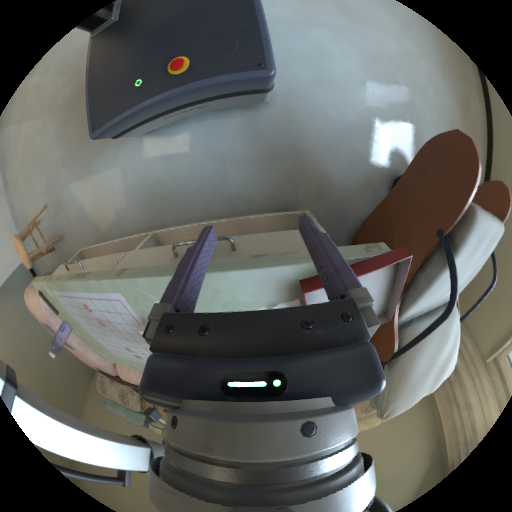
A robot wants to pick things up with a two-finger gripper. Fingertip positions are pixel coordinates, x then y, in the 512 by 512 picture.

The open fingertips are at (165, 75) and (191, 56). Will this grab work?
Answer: Yes

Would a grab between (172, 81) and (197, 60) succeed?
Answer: No

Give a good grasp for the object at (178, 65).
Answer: [[161, 77], [195, 54]]

